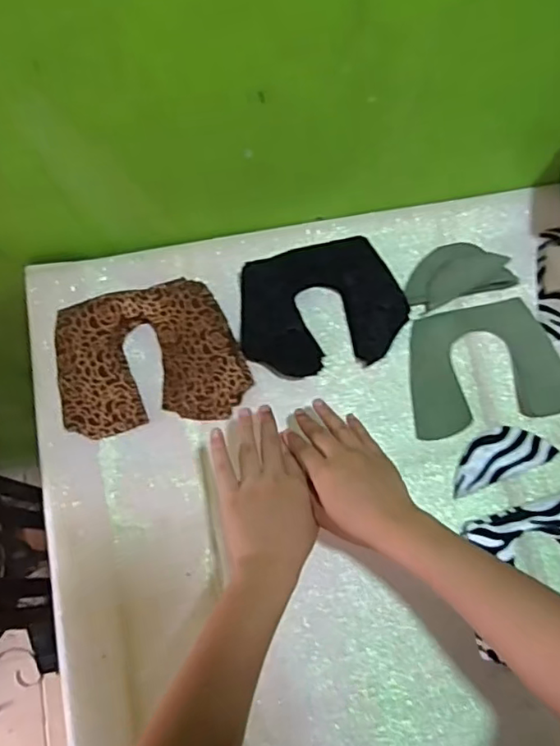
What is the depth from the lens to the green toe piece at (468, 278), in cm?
61.0
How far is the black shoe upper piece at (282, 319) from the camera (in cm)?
59.3
